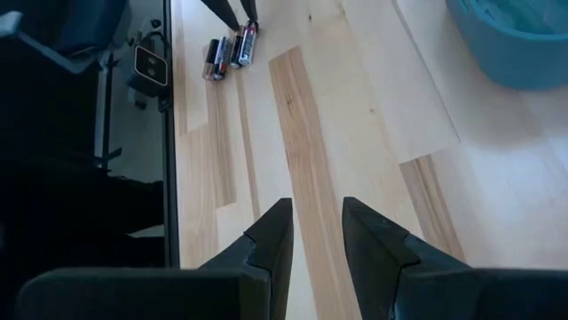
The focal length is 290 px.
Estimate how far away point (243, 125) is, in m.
0.301
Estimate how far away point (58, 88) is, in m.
1.657
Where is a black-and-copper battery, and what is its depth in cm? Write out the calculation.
Pixel: (222, 57)
Endpoints: (218, 79), (225, 36)
Span in pixels = √((225 - 218)² + (79 - 36)²) = 44 px
True span ≈ 5.2 cm
Distance = focal length × true span / span in pixels = 290 × 5.2 / 44 = 34.3 cm
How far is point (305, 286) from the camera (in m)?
0.224
